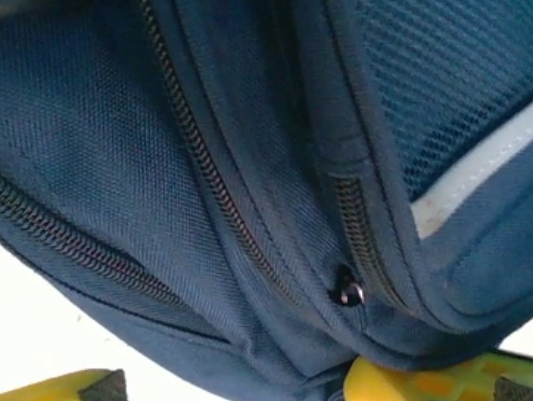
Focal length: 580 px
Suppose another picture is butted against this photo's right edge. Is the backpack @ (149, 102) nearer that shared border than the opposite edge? No.
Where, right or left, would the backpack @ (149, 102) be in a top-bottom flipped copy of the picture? Left.
